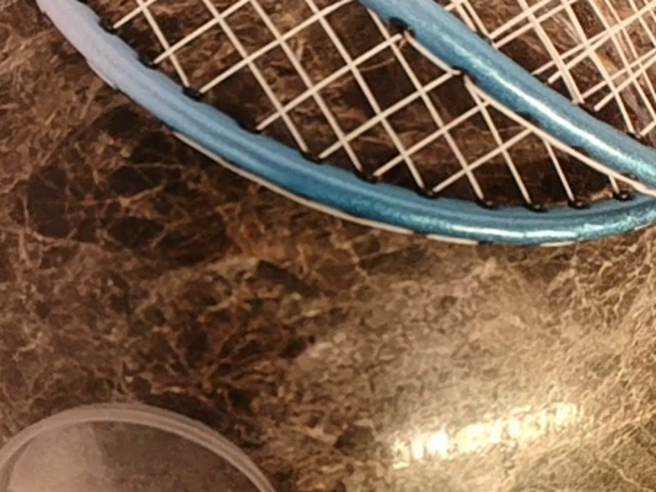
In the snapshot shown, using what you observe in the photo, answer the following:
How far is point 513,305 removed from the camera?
95mm

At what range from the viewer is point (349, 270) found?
90 mm

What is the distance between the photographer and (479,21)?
8.5 cm

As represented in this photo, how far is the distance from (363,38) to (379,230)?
0.034m

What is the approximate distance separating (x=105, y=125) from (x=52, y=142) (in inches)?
0.42

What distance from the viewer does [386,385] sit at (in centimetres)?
9.4

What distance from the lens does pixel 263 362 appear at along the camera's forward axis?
0.090 meters

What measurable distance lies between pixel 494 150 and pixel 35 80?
8.6 cm

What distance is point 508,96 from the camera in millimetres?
65

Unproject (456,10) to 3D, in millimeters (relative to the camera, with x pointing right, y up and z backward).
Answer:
(24, 43, -84)

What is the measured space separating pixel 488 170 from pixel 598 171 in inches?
1.02

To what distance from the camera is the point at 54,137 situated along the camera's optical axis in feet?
0.261

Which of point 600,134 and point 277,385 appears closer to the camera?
point 600,134

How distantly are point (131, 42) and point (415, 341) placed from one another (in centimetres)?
7.6

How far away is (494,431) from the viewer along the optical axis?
99 millimetres

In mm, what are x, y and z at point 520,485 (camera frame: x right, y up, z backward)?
(46, -55, -102)

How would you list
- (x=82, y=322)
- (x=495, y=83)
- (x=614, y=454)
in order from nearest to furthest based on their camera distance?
(x=495, y=83), (x=82, y=322), (x=614, y=454)

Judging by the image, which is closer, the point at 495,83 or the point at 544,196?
the point at 495,83

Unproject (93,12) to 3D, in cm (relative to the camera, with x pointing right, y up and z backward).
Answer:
(-4.1, 4.3, -7.6)

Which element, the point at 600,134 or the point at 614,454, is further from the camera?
the point at 614,454

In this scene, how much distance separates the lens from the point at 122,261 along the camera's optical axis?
3.32 inches

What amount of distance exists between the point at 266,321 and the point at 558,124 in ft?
0.194

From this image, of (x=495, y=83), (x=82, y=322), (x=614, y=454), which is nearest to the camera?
(x=495, y=83)
